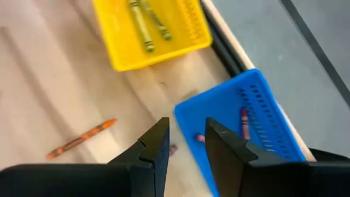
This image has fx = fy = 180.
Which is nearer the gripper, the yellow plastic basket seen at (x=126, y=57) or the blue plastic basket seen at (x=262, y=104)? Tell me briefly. The blue plastic basket — that one's closer.
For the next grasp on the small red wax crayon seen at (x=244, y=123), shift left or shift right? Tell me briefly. right
